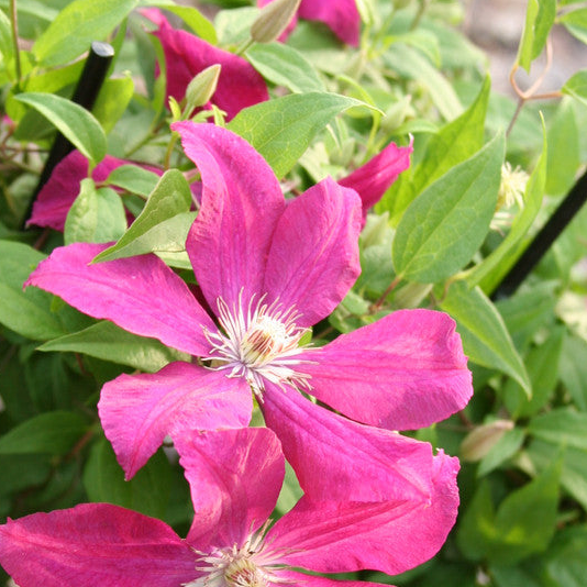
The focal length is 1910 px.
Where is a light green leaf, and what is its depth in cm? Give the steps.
Position in the image: (449, 218)
Opposite edges: (406, 278), (502, 134)
Size in the image = sqrt((502 - 406)**2 + (278 - 134)**2) = 173 px
Physical size ~ 4.7 cm
Distance = focal length * physical size / size in the image = 1910 * 4.7 / 173 = 51.9 cm
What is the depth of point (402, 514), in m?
0.478
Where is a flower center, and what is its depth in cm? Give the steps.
Position in the image: (256, 343)
Opposite edges: (218, 316), (299, 375)
Size in the image = sqrt((299 - 218)**2 + (375 - 316)**2) = 100 px
Physical size ~ 2.6 cm
Distance = focal length * physical size / size in the image = 1910 * 2.6 / 100 = 49.7 cm
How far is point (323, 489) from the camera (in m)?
0.468
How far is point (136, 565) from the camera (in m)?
0.481
